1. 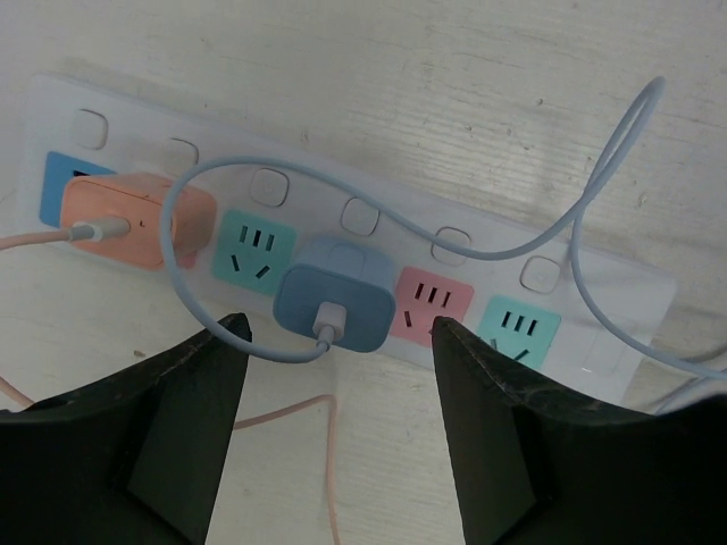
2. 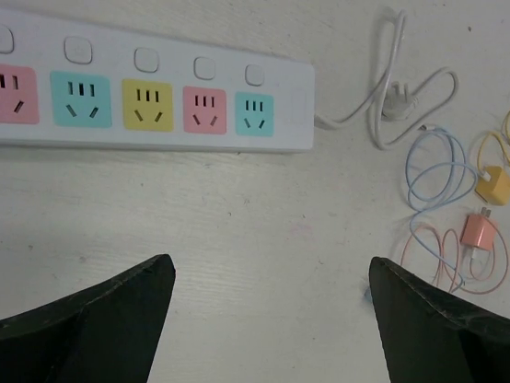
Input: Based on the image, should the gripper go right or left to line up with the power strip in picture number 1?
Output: Right
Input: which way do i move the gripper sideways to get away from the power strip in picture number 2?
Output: Right
